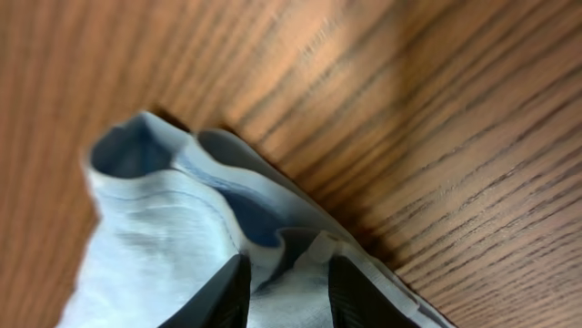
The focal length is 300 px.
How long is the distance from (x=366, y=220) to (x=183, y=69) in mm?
82

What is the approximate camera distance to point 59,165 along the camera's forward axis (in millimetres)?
135

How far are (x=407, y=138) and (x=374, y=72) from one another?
2.2 centimetres

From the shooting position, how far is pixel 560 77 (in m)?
0.075

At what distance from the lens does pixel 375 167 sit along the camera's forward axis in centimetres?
9.6

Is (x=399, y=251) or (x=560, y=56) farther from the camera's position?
(x=399, y=251)

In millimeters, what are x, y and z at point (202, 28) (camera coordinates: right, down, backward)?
(-27, -43, -94)

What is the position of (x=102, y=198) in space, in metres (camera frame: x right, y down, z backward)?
(-0.060, 0.011, -0.095)

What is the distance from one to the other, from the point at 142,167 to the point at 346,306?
79 mm

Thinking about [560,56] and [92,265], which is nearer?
[560,56]

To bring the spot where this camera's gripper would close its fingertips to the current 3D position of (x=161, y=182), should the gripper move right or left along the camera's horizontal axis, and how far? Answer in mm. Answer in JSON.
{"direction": "left", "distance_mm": 41}

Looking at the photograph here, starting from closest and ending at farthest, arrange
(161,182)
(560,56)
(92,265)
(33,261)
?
(560,56) < (161,182) < (92,265) < (33,261)

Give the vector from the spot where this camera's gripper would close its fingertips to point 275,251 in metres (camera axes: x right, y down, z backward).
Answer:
(-0.004, -0.005, -0.003)

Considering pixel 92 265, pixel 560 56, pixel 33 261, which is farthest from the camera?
pixel 33 261

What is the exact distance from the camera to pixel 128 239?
111 millimetres

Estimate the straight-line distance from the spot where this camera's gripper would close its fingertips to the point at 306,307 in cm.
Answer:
2.5

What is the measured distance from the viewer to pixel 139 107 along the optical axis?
0.365 ft

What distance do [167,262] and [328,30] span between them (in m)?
0.103

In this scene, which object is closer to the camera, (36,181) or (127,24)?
(127,24)

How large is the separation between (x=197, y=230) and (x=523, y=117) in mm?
107

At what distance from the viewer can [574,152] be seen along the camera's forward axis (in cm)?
8.0

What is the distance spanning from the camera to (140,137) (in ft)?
0.331

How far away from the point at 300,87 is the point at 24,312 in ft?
0.806

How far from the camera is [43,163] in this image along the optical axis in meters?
0.137

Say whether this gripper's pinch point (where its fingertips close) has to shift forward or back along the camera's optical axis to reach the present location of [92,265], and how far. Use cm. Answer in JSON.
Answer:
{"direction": "forward", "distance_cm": 4.4}

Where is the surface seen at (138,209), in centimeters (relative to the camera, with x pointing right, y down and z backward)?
(-5.1, 1.6, -10.0)

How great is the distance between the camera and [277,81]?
0.308ft
